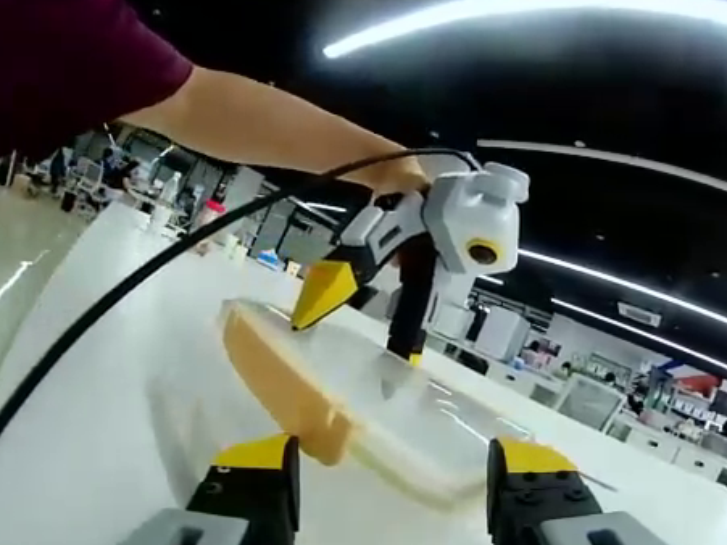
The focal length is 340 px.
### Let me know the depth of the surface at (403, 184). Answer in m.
From the viewpoint of this photo, the surface at (403, 184) is 0.269 m away.

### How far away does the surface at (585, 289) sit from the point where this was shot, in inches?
From the viewpoint of this photo, the surface at (585, 289) is 182.5 in away.

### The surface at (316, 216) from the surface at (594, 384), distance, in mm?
The distance of the surface at (316, 216) from the surface at (594, 384) is about 4310 mm.

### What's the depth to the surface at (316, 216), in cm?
From the lens, the surface at (316, 216) is about 508.4 cm away.

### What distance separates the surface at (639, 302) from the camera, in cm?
The surface at (639, 302) has a depth from the camera of 424.7 cm.

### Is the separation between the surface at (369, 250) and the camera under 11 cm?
No.

